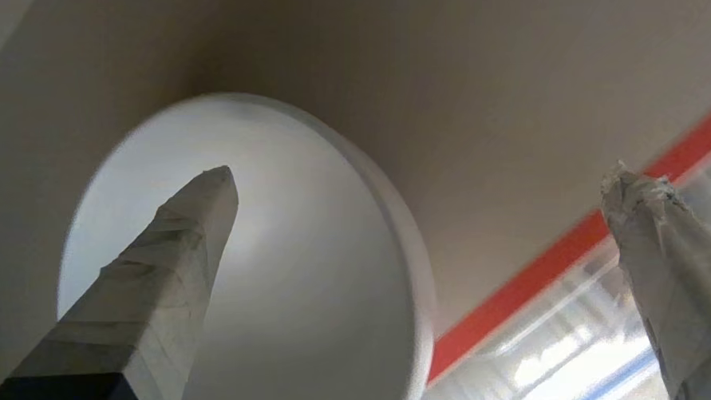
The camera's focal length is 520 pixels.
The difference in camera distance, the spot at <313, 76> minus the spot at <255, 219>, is fifty-three millimetres.
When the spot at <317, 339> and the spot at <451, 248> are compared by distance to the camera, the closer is the spot at <317, 339>.
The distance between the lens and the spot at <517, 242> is one hundred sixty-eight millimetres.
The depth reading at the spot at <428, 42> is one hundred eighty-eight millimetres.
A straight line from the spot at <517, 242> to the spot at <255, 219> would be eighty-six millimetres long.
